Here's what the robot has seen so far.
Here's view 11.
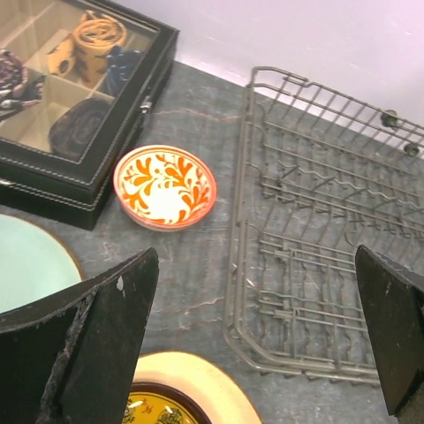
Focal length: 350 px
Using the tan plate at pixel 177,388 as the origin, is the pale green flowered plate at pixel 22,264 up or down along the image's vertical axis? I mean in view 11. up
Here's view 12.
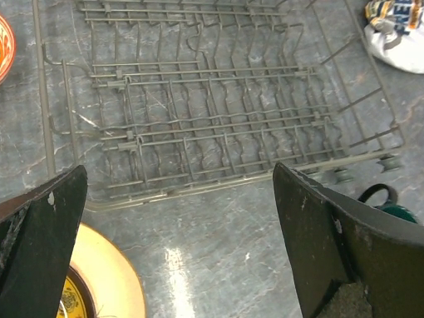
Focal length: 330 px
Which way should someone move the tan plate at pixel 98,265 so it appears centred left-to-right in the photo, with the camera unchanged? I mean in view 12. right
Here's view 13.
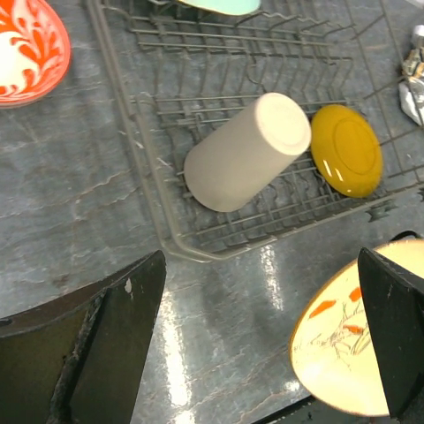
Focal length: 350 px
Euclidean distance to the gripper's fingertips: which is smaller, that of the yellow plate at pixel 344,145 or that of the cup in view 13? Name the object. cup
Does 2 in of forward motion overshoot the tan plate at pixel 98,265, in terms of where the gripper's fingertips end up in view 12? yes
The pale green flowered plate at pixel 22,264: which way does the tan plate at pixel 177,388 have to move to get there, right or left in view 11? left
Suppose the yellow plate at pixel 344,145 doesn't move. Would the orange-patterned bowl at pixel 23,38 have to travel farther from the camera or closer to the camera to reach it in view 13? farther
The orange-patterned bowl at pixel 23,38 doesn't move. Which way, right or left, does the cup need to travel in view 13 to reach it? left
